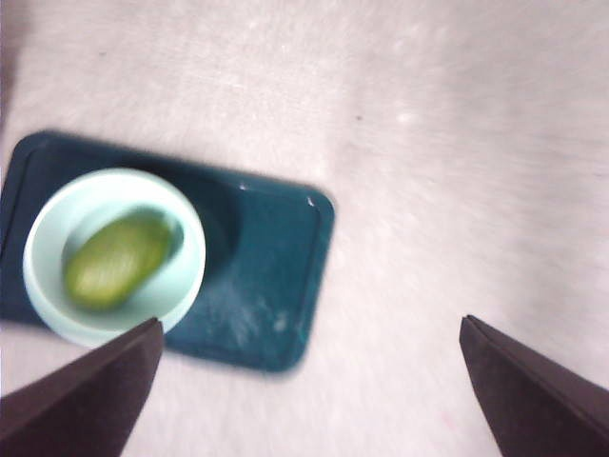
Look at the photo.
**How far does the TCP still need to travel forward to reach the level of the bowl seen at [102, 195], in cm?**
19.1 centimeters

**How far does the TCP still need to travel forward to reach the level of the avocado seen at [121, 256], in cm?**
16.9 centimeters

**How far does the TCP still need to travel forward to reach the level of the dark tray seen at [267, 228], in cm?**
23.2 centimeters

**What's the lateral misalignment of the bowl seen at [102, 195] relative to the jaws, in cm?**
15.0 centimeters to the left

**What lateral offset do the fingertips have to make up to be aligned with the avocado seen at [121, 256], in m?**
0.134 meters to the left

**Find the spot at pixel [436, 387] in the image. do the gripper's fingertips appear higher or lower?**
Higher

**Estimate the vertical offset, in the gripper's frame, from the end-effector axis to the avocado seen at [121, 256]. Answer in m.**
0.056 meters down

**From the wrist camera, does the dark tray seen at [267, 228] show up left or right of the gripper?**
Left

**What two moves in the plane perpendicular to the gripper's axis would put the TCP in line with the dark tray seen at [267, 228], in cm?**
3.8 centimeters to the left, 6.0 centimeters down

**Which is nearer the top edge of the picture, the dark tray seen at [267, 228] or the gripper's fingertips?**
The dark tray seen at [267, 228]

